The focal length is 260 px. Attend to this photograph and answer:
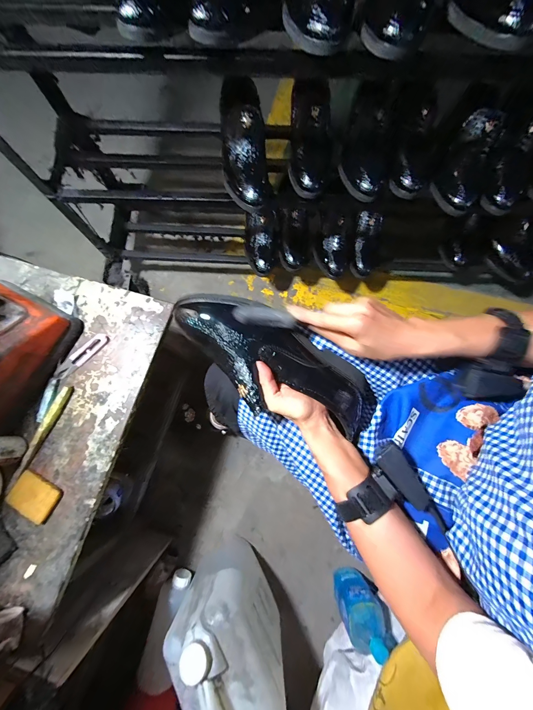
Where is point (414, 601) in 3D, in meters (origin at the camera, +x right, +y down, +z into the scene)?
(0.136, 0.227, 0.238)

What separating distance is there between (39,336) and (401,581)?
22.31 inches

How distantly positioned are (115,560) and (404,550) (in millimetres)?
608

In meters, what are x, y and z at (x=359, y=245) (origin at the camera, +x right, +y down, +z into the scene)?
(0.270, -0.319, 0.751)

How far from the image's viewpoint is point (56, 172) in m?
0.59

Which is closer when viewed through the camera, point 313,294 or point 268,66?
point 268,66

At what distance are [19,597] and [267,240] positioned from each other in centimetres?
85.8

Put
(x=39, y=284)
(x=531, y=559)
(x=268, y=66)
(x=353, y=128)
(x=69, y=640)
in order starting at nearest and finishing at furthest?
(x=531, y=559), (x=268, y=66), (x=69, y=640), (x=39, y=284), (x=353, y=128)

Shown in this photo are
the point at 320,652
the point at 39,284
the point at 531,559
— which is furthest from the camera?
the point at 320,652

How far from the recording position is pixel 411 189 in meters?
0.55

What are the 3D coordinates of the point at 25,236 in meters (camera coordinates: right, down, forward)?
(-0.853, -0.419, 0.915)

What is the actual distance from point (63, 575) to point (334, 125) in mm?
927

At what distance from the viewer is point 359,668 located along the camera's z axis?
0.52m

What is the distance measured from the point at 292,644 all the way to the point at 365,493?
75.8cm

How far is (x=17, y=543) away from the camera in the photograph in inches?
15.35

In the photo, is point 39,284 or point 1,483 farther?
point 39,284

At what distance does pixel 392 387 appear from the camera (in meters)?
0.36

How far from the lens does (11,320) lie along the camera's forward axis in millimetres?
397

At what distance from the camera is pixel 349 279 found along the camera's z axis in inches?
35.93

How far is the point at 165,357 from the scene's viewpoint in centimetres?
70.4

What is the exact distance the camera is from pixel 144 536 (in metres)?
0.66

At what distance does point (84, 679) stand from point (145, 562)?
0.660 ft

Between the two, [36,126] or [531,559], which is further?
[36,126]
